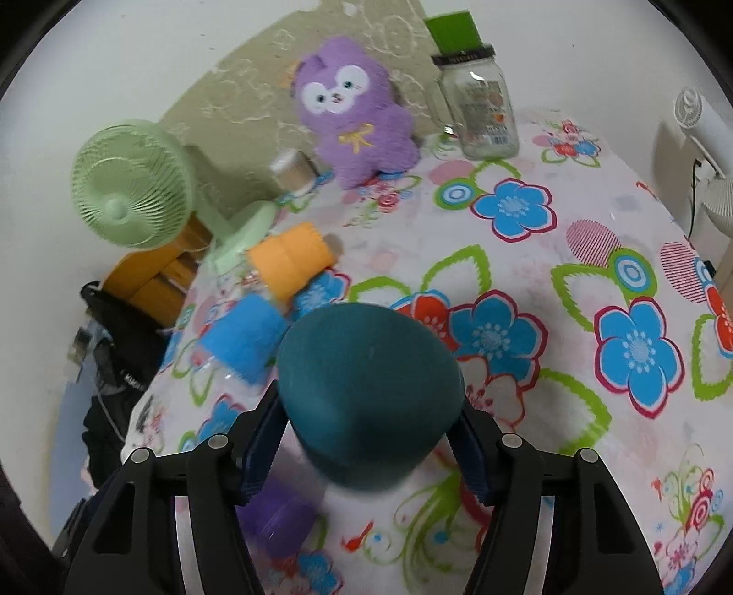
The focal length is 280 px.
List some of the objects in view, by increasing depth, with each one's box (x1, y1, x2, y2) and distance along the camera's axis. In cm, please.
1. purple cup: [236, 477, 317, 559], 12.8 cm
2. glass jar: [432, 45, 520, 160], 21.0 cm
3. orange cup: [248, 222, 336, 303], 25.7 cm
4. purple plush toy: [294, 37, 419, 189], 27.3 cm
5. white cylindrical container: [270, 149, 317, 197], 40.7 cm
6. wooden chair: [102, 216, 211, 327], 67.3 cm

